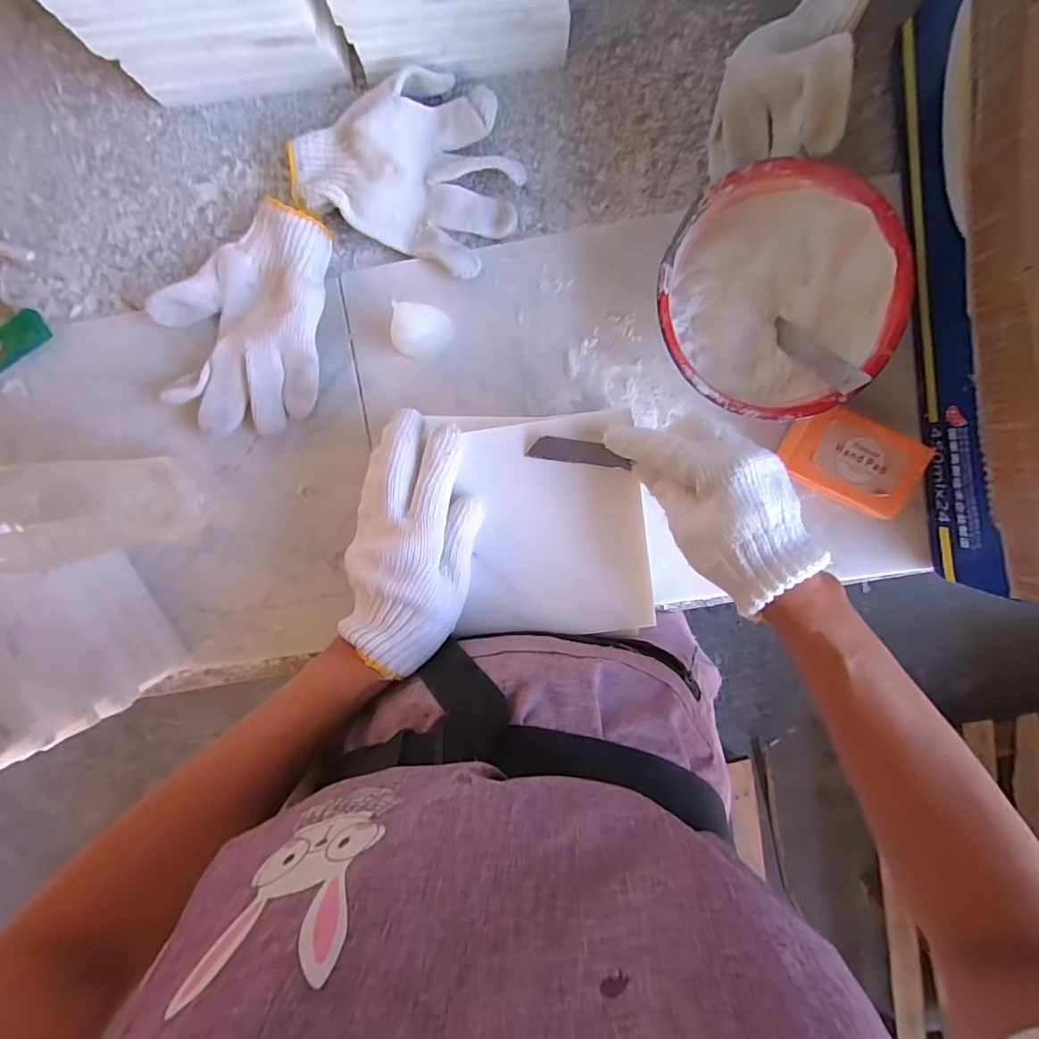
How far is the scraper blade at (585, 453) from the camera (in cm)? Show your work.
Edge pixels: (529, 448), (631, 462)
Actual span ≈ 6.9 cm
Apparent span = √((631 − 529)² + (462 − 448)²) = 103 px
Focal length ≈ 510 px
Distance from the camera = focal length × actual span ÷ apparent span = 510 × 6.9 ÷ 103 = 34.2 cm
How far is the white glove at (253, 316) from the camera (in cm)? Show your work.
Edge pixels: (267, 198), (267, 436)
Actual span ≈ 18.6 cm
Apparent span = 436 − 198 = 238 px
Distance from the camera = focal length × actual span ÷ apparent span = 510 × 18.6 ÷ 238 = 39.9 cm
